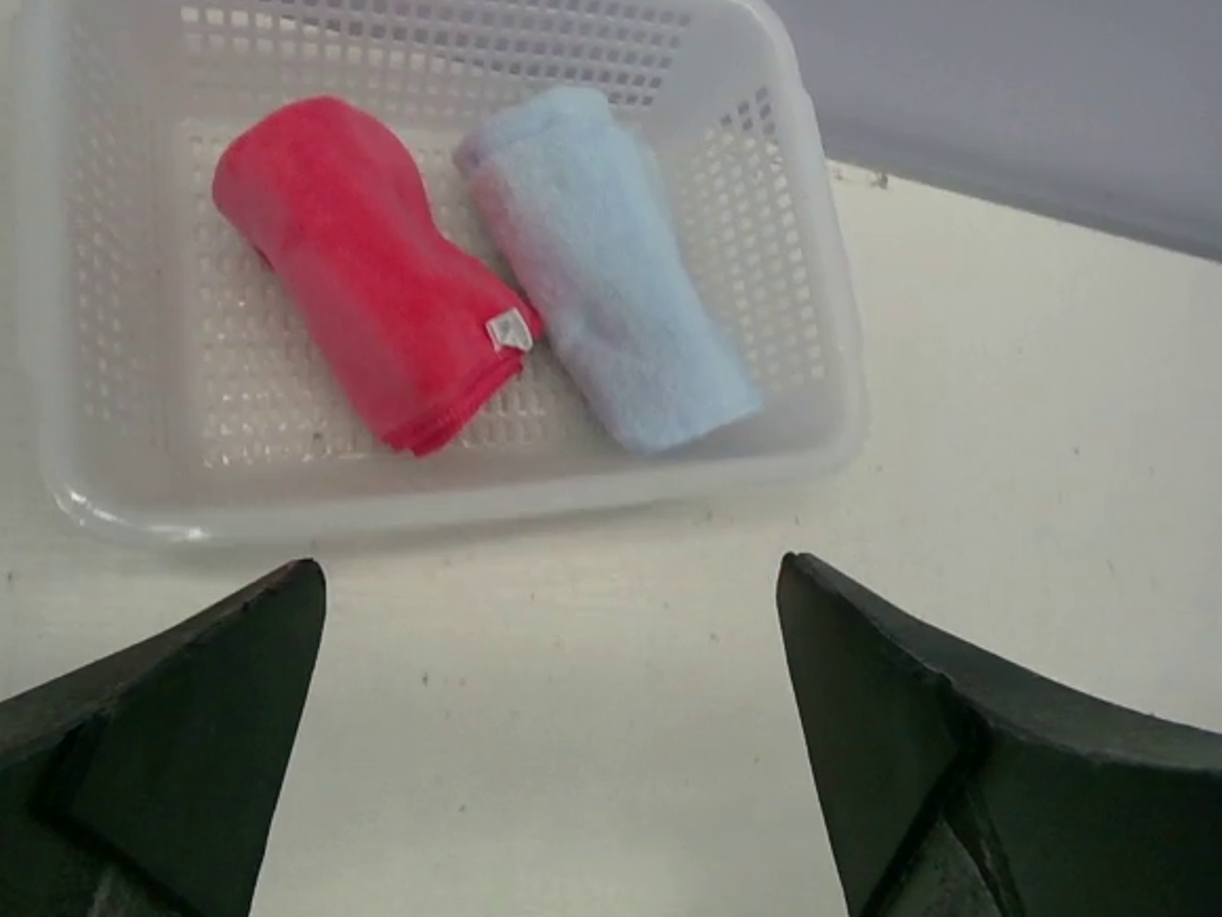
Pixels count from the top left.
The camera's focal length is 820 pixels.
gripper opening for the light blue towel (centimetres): 8
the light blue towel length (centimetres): 18
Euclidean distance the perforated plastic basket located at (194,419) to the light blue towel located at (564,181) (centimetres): 21
